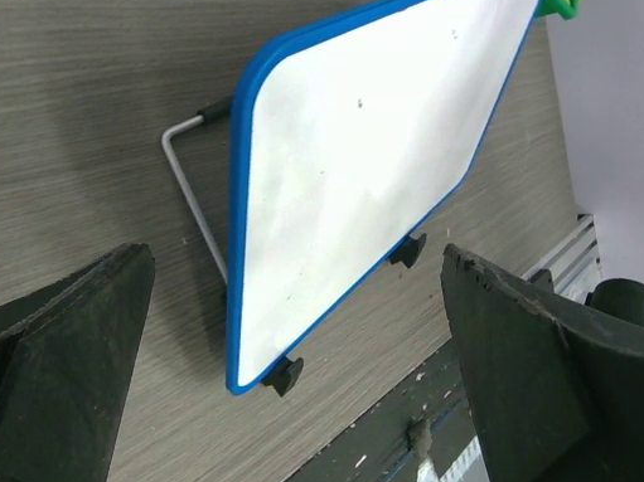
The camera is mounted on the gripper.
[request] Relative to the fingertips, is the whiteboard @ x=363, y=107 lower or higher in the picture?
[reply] In the picture, the whiteboard @ x=363, y=107 appears higher than the fingertips.
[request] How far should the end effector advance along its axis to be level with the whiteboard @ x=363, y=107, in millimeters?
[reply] It's 85 millimeters.
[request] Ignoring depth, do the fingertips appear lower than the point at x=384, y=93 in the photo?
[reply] Yes.
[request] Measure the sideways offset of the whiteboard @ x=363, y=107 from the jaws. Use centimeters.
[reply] About 2.8 centimeters to the right, I think.
